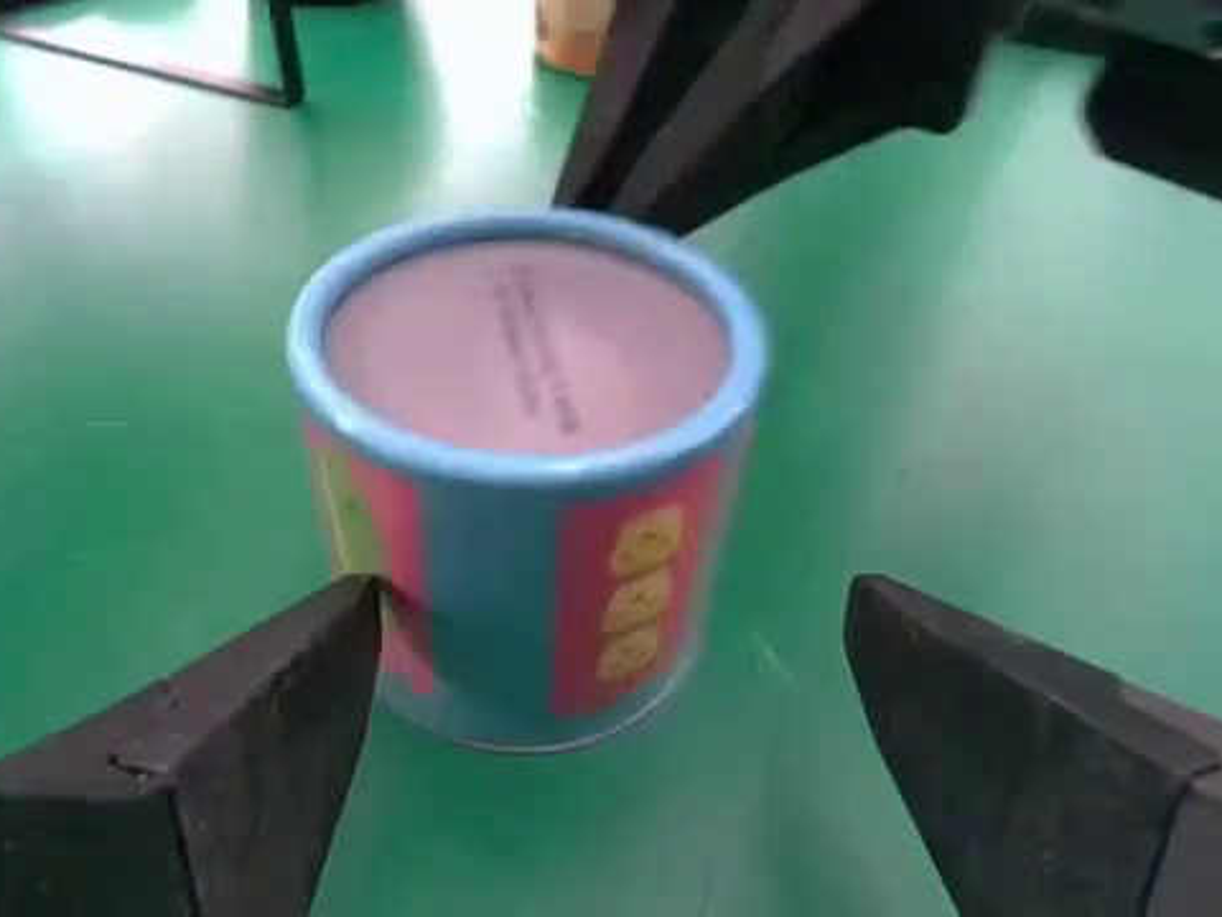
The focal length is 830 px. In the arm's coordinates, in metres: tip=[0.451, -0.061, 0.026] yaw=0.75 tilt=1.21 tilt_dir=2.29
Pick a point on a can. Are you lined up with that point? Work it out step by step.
Can: pixel (525, 408)
Spot straight below the gripper: (618, 610)
Offset right in the picture ≈ -0.015 m
Offset up in the picture ≈ 0.011 m
Picture right, in the arm's axes = (cos(yaw), sin(yaw)) = (cos(0.75), sin(0.75)) = (0.732, 0.682)
Picture up, in the arm's axes = (-sin(yaw), cos(yaw)) = (-0.682, 0.732)
Move = offset right * picture right + offset up * picture up = -0.015 * (0.732, 0.682) + 0.011 * (-0.682, 0.732) = (-0.018, -0.002) m
New position = tip + move = (0.451, -0.061) + (-0.018, -0.002) = (0.433, -0.063) m
Distance to move = sqrt((-0.018)^2 + (-0.002)^2) = 0.018 m
Lined up (within 0.02 m)? 0.018 < 0.02, so yes
